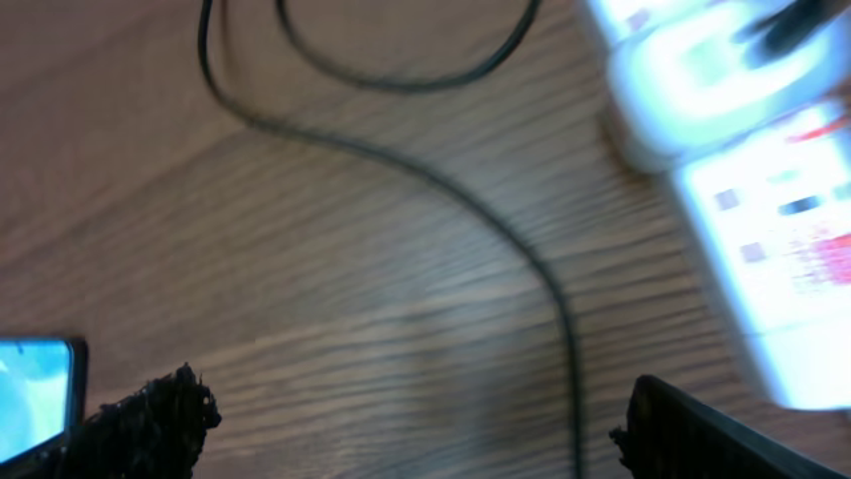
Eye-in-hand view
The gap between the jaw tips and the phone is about 272 mm.
